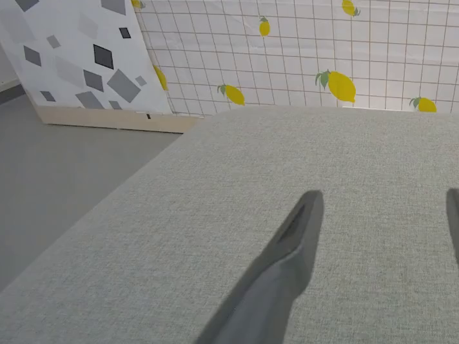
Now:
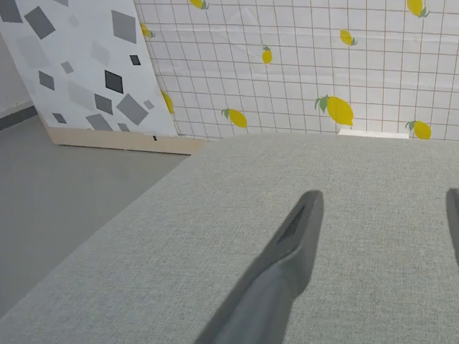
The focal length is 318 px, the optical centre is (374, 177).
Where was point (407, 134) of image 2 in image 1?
[411, 112]
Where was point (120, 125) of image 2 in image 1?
[111, 103]
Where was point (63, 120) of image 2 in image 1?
[52, 98]
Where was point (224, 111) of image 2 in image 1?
[220, 87]
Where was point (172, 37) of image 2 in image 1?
[163, 7]
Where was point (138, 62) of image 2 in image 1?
[128, 35]
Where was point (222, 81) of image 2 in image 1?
[218, 55]
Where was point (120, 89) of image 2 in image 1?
[110, 65]
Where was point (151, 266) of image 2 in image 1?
[153, 245]
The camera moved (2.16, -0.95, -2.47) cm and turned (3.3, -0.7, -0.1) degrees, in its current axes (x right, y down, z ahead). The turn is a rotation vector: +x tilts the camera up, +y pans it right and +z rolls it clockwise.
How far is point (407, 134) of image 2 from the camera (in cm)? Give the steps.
In image 1: (411, 112)
Lens distortion: small
Corrected for the turn = (411, 112) rotated by (-3.3, 0.7, 0.1) degrees = (415, 131)
Parallax in x = 415 − 407 = 8 px, too small to triangulate
Depth ≈ 98.5 cm
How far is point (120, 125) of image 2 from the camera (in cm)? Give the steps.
In image 1: (111, 103)
Lens distortion: too large to triangulate
Depth ≈ 107.6 cm
